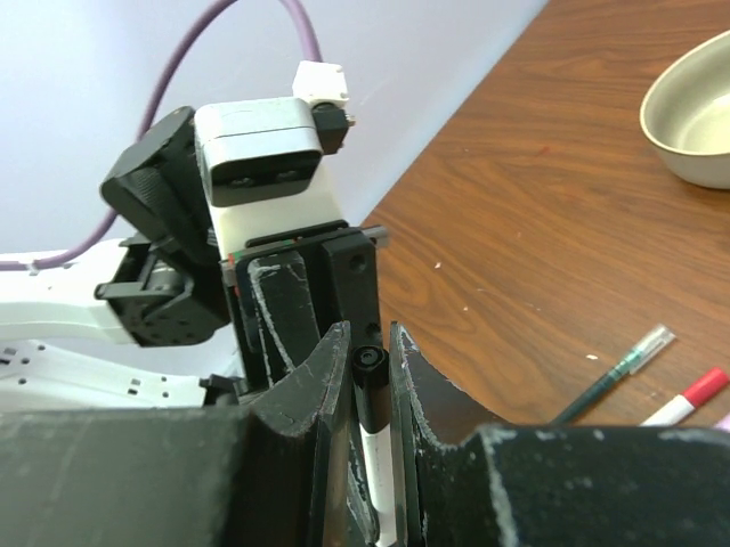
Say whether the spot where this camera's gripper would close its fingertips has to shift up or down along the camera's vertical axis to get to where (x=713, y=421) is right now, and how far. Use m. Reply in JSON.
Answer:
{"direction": "down", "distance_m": 0.077}

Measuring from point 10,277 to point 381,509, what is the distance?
29.8 centimetres

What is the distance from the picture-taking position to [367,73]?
696 mm

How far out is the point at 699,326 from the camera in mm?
334

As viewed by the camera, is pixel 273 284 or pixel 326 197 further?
pixel 326 197

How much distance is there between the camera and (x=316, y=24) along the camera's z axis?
64.0cm

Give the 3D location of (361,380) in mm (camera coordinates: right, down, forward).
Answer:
(-4, 30, 135)

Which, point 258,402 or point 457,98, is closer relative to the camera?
point 258,402

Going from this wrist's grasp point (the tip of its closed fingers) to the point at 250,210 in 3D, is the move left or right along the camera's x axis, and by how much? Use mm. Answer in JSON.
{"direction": "left", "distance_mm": 51}

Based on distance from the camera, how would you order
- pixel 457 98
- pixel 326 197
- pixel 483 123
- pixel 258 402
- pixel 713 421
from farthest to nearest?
pixel 457 98, pixel 483 123, pixel 713 421, pixel 326 197, pixel 258 402

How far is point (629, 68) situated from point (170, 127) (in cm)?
53.4

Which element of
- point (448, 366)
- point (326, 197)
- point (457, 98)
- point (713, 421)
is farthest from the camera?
point (457, 98)

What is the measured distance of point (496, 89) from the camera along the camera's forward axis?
2.283ft

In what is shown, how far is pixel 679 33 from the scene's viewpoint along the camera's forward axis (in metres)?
0.51

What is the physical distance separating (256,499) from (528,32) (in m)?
0.84

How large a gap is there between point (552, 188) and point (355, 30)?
387mm

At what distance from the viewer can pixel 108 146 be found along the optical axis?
59.6cm

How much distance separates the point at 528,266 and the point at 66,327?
0.41 meters

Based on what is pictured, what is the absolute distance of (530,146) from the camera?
571mm

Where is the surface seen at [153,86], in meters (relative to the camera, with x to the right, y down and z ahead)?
(-0.293, -0.258, 0.589)

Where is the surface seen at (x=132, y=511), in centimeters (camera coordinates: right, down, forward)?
(-1.6, 1.6, 3.0)

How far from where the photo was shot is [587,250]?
434mm

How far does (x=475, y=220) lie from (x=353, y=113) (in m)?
0.29

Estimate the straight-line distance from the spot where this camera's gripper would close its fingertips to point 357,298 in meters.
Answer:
0.05

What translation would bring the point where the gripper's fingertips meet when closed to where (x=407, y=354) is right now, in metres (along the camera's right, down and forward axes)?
(0.010, 0.001, -0.038)

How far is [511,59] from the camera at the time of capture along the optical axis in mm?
713

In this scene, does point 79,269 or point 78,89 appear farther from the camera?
point 78,89
